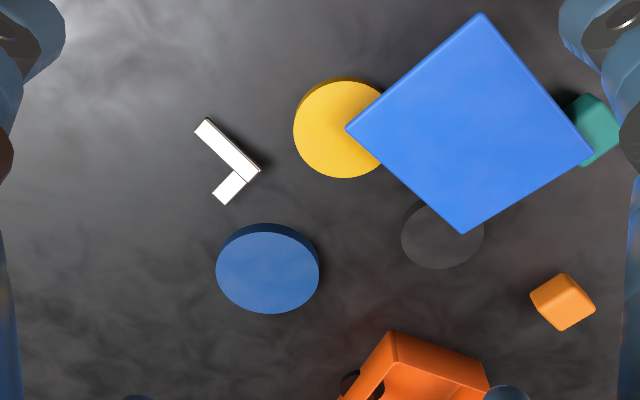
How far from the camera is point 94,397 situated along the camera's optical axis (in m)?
0.678

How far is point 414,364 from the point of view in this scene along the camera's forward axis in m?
0.570

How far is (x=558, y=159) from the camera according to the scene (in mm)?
447

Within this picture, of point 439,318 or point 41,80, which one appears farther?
point 439,318

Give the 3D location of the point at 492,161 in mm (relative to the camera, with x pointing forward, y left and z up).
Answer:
(451, -160, 36)

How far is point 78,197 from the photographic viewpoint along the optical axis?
0.518 meters

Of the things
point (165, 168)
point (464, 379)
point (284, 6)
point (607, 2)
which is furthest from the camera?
point (464, 379)

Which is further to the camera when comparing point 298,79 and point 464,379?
point 464,379

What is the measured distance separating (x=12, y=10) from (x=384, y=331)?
0.563 m

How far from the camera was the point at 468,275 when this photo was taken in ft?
1.862

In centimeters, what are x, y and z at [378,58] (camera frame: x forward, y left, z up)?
(44.4, -5.3, 12.9)

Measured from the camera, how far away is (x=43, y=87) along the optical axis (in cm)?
45.9

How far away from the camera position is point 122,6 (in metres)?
0.423

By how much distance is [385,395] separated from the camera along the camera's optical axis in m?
0.668

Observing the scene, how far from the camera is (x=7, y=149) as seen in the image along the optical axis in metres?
0.082

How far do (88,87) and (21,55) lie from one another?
1.290 ft

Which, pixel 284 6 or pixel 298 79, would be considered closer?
pixel 284 6

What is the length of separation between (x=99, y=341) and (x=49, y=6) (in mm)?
589

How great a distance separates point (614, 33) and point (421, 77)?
306 mm

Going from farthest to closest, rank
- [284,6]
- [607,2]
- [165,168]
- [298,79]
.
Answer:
[165,168] → [298,79] → [284,6] → [607,2]

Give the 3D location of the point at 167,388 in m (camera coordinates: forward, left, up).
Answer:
(0.668, 0.210, -0.259)

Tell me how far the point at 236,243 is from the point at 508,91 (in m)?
0.307

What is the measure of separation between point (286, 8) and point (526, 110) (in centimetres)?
22.5
